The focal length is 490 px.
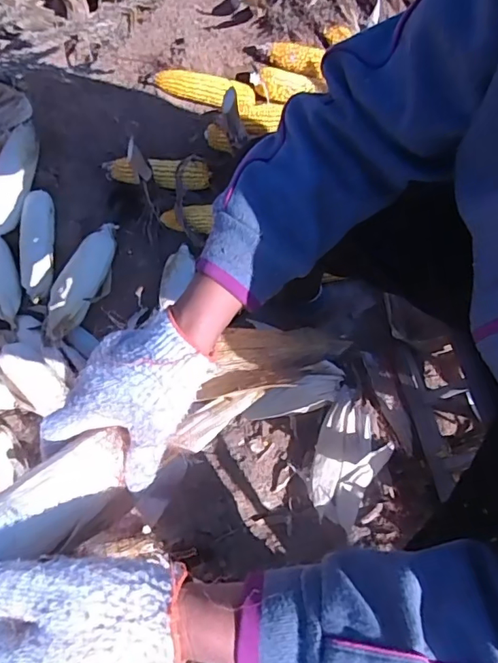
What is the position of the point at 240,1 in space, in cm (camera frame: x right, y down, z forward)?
(-1.6, -64.7, 94.6)

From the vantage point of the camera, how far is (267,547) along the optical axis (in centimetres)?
75.6

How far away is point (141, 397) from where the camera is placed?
35.9 cm

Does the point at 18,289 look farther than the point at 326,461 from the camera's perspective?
Yes

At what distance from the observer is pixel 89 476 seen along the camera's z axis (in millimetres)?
358

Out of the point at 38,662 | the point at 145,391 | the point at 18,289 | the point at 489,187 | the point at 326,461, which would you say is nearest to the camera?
the point at 38,662

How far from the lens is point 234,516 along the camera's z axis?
77.1 cm

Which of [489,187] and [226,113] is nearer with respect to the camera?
[489,187]

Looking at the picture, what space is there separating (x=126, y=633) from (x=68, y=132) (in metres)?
0.869

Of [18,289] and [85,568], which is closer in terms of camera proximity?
[85,568]

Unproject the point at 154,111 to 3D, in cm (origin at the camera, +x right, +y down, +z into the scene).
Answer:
(-17.4, -40.9, 91.2)

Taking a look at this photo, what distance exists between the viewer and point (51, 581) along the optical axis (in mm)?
274

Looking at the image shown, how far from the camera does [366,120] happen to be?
32.9 cm

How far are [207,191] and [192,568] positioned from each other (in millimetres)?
631

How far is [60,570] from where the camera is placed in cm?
27.9

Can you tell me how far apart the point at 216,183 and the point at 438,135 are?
659mm

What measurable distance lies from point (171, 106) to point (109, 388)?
2.364 feet

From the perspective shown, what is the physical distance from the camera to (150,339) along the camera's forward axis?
36.5 centimetres

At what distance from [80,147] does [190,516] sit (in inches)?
26.50

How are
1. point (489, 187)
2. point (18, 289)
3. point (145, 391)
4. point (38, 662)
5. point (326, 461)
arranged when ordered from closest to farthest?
point (38, 662)
point (489, 187)
point (145, 391)
point (326, 461)
point (18, 289)

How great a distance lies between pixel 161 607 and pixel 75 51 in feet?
3.276

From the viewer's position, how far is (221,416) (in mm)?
416

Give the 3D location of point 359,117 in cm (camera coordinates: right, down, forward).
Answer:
(7.6, -14.6, 32.9)
